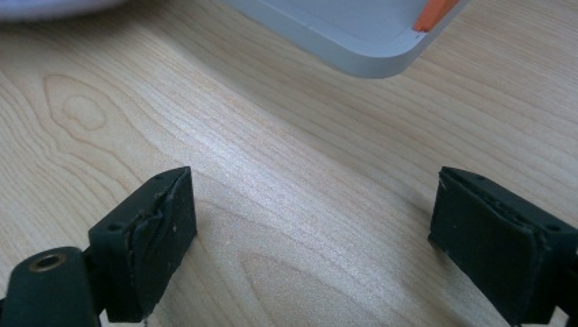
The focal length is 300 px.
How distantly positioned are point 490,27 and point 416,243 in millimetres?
125

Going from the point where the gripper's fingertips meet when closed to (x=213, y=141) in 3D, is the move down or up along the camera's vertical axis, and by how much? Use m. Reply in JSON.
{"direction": "up", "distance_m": 0.017}

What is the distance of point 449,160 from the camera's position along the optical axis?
112mm

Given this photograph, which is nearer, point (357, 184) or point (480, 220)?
point (480, 220)

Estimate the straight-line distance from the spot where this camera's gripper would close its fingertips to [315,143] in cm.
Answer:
1.7

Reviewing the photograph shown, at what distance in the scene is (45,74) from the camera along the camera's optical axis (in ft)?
0.443

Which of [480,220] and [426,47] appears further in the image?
[426,47]

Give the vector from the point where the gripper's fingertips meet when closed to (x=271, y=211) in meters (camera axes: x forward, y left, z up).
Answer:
(-0.010, 0.015, -0.008)

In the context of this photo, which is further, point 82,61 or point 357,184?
point 82,61

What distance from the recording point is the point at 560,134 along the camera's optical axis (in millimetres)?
118

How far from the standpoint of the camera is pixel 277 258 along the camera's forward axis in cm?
9.5

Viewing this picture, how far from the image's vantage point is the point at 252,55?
140 millimetres

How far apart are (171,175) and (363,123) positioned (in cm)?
7.7

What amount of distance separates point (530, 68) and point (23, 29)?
0.248m

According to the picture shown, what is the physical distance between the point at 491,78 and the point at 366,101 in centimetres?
6.0

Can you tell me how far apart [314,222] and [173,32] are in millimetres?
120

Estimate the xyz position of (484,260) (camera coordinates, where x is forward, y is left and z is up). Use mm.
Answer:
(70, -47, -23)

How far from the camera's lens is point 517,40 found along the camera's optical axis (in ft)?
0.475

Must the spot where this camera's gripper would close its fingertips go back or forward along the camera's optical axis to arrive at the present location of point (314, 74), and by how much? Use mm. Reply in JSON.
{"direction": "forward", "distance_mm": 21}

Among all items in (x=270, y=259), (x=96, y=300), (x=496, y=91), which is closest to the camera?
(x=96, y=300)

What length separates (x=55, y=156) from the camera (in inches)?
4.49

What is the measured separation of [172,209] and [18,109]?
0.347 ft

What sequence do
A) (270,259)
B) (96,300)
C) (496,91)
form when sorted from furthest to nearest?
(496,91) > (270,259) > (96,300)

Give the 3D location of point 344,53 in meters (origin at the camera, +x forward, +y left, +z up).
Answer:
(0.130, -0.025, 0.049)

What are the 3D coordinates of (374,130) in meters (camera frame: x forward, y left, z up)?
(0.119, -0.035, 0.014)

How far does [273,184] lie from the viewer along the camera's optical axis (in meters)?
0.108

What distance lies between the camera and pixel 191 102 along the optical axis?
0.414 feet
